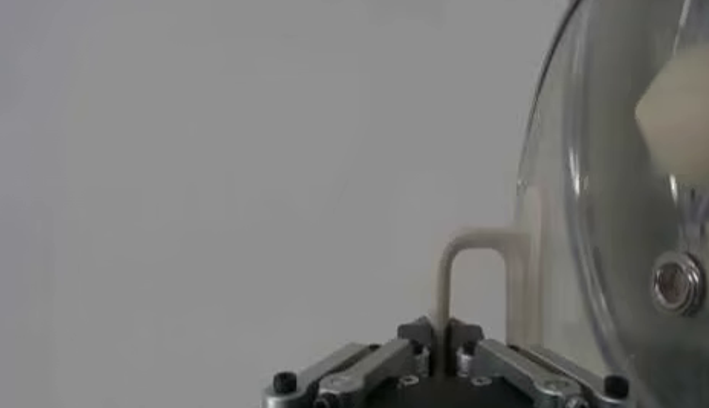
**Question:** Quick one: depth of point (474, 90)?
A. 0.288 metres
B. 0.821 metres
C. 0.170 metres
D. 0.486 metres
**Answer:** D. 0.486 metres

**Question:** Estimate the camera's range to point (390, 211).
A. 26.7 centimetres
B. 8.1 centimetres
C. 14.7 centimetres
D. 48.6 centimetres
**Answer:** D. 48.6 centimetres

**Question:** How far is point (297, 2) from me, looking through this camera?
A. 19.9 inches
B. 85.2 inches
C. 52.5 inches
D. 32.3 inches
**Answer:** A. 19.9 inches

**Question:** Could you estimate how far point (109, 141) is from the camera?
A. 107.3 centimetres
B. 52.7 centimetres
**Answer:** B. 52.7 centimetres

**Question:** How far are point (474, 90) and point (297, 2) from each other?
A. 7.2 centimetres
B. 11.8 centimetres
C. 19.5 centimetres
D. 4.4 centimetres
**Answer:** C. 19.5 centimetres

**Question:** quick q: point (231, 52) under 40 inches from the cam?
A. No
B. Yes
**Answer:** B. Yes

